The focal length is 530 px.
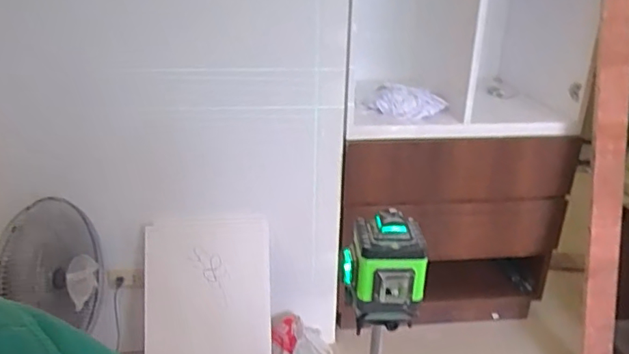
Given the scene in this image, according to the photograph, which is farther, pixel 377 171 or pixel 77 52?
pixel 377 171

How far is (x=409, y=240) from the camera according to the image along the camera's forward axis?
2.000 ft

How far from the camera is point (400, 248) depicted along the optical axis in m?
0.601

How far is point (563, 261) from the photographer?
7.810 ft

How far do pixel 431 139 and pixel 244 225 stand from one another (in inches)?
23.92

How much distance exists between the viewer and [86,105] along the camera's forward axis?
1.509 metres

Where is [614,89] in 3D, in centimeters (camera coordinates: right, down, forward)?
(83.2, -24.3, 145.9)

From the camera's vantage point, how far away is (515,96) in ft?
6.242

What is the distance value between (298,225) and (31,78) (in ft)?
2.972

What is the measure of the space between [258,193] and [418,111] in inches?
22.40

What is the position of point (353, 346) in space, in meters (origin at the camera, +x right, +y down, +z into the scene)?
(0.132, 0.570, 1.768)

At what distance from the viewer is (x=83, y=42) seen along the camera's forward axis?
52.56 inches

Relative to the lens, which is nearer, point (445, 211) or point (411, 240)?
point (411, 240)

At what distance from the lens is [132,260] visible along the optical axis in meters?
1.611

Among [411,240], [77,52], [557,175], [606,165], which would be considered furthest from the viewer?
[557,175]

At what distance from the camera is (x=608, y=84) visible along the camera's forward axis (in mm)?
1490

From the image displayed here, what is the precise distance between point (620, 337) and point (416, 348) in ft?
2.435

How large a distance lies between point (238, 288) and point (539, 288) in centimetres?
111.2

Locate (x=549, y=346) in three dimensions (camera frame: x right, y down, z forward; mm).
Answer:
(828, 599, 1857)

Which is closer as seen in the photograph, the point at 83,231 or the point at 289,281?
the point at 83,231

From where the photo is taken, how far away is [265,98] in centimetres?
142.4

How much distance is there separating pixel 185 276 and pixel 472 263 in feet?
3.145

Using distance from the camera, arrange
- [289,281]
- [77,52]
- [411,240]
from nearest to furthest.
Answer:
1. [411,240]
2. [77,52]
3. [289,281]
